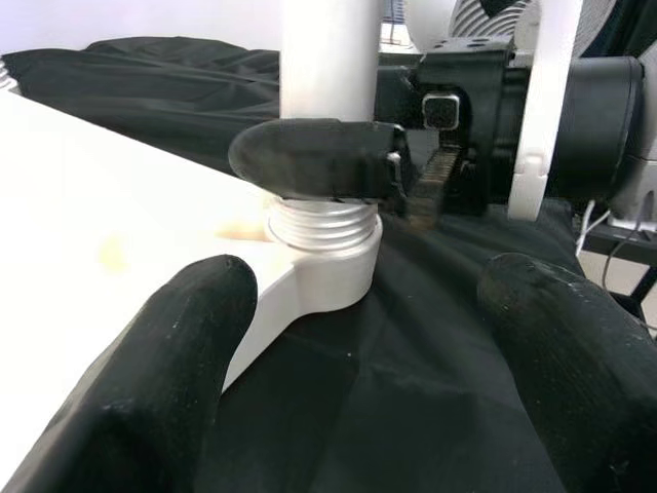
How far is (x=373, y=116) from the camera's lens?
0.162 metres

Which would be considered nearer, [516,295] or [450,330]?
[516,295]

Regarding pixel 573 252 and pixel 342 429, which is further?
pixel 573 252

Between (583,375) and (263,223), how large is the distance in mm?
154

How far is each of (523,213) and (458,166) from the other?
2.5 centimetres

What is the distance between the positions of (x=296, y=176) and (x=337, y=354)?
9.3 centimetres

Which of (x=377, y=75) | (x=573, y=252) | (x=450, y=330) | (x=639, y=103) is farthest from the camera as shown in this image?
(x=573, y=252)

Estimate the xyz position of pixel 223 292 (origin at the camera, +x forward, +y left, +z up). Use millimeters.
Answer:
(81, 21, -9)

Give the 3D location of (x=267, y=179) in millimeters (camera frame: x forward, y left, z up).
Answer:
(148, 23, 24)

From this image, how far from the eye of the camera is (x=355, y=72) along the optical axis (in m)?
0.145

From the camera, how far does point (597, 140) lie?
0.395 ft

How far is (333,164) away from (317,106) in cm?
3.6

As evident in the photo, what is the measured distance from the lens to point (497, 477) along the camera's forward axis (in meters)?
0.147

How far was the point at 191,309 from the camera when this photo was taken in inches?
2.80

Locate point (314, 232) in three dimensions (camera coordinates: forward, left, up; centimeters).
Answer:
(17.7, 0.8, 0.6)

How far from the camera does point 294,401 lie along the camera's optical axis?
0.565 feet

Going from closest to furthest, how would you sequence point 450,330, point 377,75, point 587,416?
point 587,416
point 377,75
point 450,330

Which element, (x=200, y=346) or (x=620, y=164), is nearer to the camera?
(x=200, y=346)

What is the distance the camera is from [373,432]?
0.161 meters

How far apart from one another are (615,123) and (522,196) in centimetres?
3.2

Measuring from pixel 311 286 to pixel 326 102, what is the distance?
0.270 feet

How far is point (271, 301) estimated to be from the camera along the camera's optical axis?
0.570ft

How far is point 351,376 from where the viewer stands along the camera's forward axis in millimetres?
182
